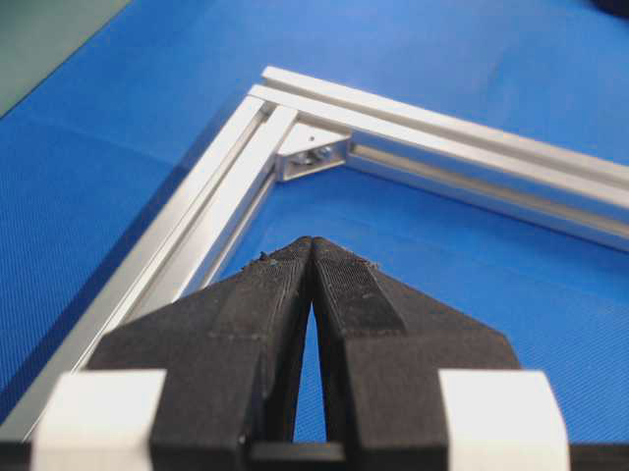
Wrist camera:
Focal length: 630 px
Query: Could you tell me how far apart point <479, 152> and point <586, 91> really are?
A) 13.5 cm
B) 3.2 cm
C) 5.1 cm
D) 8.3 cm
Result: A
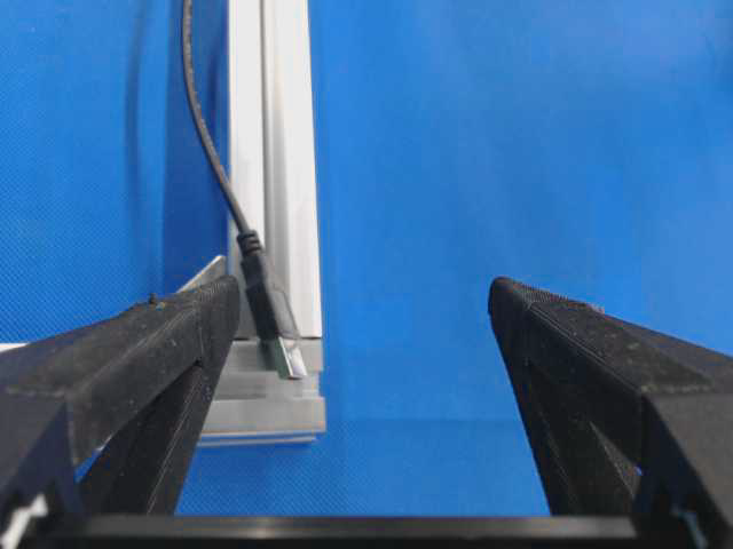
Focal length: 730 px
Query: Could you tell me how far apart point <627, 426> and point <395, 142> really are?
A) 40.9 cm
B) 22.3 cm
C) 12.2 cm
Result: B
